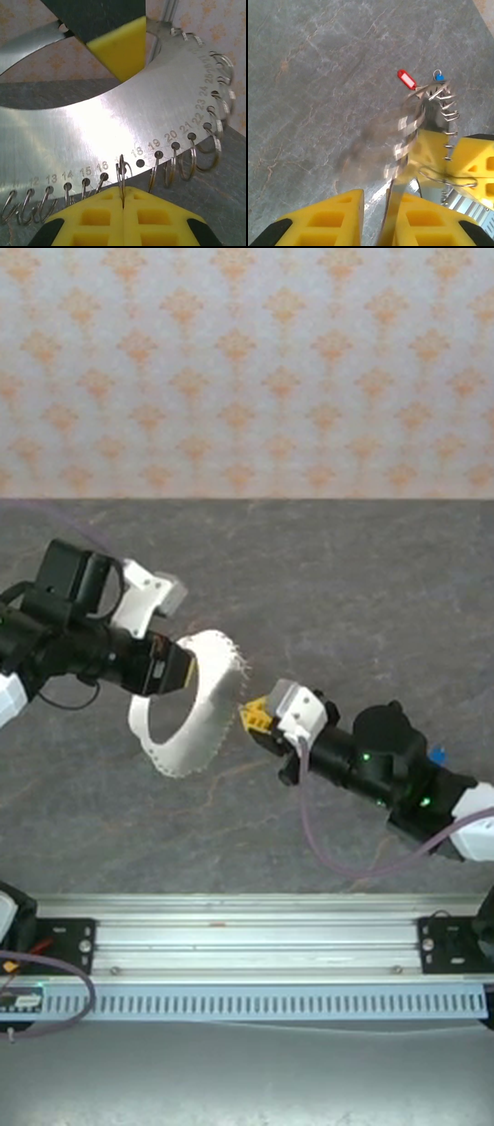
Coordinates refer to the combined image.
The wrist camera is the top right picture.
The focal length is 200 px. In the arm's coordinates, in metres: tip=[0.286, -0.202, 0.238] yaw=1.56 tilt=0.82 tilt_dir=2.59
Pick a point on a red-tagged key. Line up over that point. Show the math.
Red-tagged key: pixel (407, 79)
Where the gripper would land: (301, 180)
Error right in the image ≈ 0.189 m
Error up in the image ≈ 0.189 m
Image right, in the arm's axes = (cos(yaw), sin(yaw)) = (cos(1.56), sin(1.56)) = (0.011, 1.000)
Image up, in the arm's axes = (-sin(yaw), cos(yaw)) = (-1.000, 0.011)
Move = error right × image right + error up × image up = 0.189 × (0.011, 1.000) + 0.189 × (-1.000, 0.011) = (-0.187, 0.191) m
Goal = tip + move = (0.286, -0.202) + (-0.187, 0.191) = (0.099, -0.011) m
Length of the move = √((-0.187)² + 0.191²) = 0.267 m
Lined up before the move (within 0.02 m)? 0.267 ≥ 0.02, so no
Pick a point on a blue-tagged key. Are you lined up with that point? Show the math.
Blue-tagged key: pixel (439, 78)
Where the gripper would land: (301, 180)
Error right in the image ≈ 0.274 m
Error up in the image ≈ 0.208 m
Image right, in the arm's axes = (cos(yaw), sin(yaw)) = (cos(1.56), sin(1.56)) = (0.011, 1.000)
Image up, in the arm's axes = (-sin(yaw), cos(yaw)) = (-1.000, 0.011)
Move = error right × image right + error up × image up = 0.274 × (0.011, 1.000) + 0.208 × (-1.000, 0.011) = (-0.205, 0.276) m
Goal = tip + move = (0.286, -0.202) + (-0.205, 0.276) = (0.081, 0.074) m
Length of the move = √((-0.205)² + 0.276²) = 0.344 m
Lined up (within 0.02 m)? 0.344 ≥ 0.02, so no
